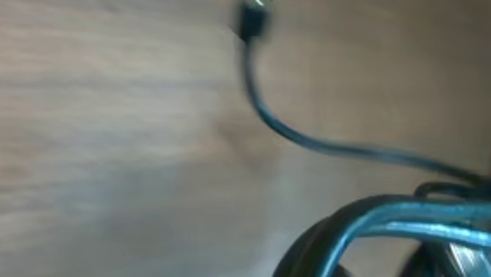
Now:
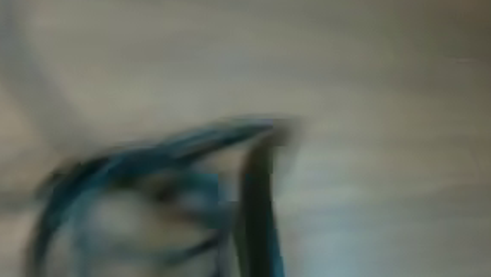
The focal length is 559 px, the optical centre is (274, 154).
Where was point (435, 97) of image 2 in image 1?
[361, 50]
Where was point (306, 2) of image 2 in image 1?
out of view
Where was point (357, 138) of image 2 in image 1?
[281, 88]
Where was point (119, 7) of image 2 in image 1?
out of view
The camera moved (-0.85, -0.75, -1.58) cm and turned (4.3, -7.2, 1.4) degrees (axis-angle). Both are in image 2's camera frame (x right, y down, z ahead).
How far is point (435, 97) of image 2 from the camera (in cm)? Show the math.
Same point in image 1: (361, 50)
Lens distortion: small
Corrected for the turn = (361, 50) rotated by (-4.3, 7.2, -1.4) degrees = (431, 88)
Disparity in y = 88 - 97 = -9 px, too small to triangulate
Depth ~ 56.4 cm
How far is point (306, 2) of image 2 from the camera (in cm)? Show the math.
Same point in image 1: out of view, so can't triangulate
Depth ~ 46.4 cm
